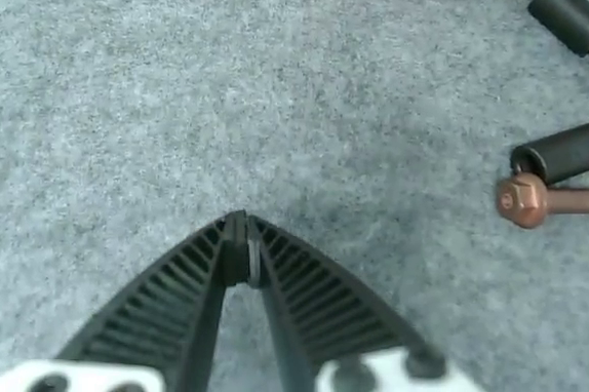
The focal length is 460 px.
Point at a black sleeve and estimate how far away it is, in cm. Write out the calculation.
Location: (564, 152)
Edges: (554, 134), (568, 178)
Size in the image = √((568 − 554)² + (178 − 134)²) = 46 px
Actual size ≈ 1.7 cm
Distance = focal length × actual size ÷ size in the image = 460 × 1.7 ÷ 46 = 17.0 cm
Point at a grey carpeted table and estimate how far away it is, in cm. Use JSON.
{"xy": [103, 53], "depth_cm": 19.9}
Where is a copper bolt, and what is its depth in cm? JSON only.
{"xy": [536, 200], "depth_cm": 16.5}
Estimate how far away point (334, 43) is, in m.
0.21
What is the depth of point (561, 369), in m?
0.16
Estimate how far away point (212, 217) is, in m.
0.17
